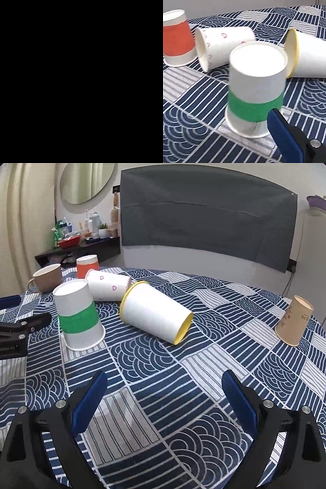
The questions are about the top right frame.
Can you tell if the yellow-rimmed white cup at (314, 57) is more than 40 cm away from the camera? no
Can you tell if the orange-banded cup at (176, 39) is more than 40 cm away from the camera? no
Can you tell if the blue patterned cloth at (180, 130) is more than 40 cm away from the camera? no
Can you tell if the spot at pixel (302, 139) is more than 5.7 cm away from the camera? yes
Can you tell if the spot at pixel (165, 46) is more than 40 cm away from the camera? no
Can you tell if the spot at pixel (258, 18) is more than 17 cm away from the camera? yes
